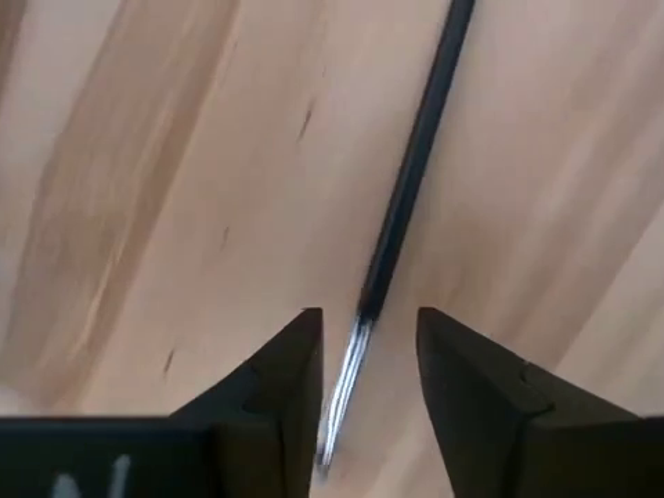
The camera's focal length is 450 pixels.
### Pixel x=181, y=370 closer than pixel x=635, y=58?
no

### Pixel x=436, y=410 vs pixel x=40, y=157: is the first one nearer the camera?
yes

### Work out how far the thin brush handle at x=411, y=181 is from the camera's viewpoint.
The camera is 11.4cm from the thin brush handle at x=411, y=181.

